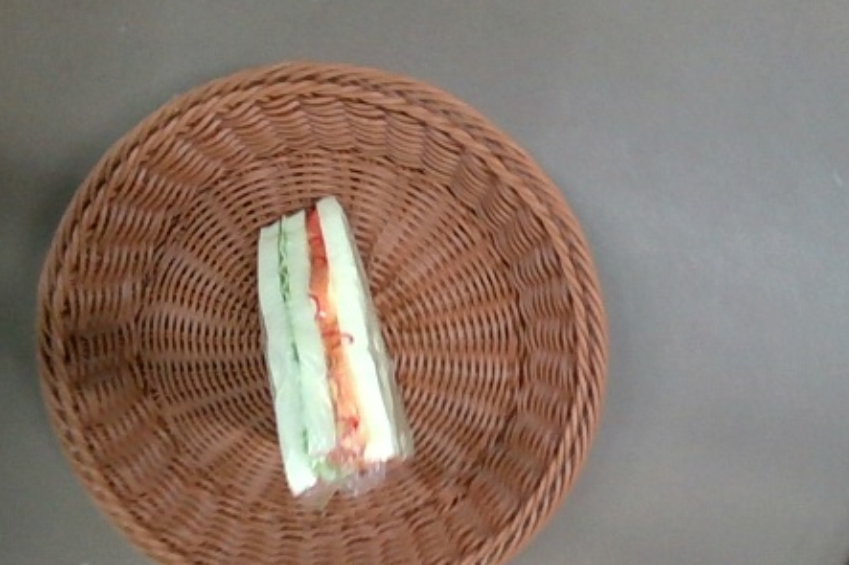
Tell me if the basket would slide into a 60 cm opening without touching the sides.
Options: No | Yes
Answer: Yes
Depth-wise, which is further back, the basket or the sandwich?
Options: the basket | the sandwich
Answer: the basket
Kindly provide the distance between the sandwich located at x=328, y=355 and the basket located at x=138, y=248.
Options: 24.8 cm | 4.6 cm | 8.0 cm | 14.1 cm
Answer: 14.1 cm
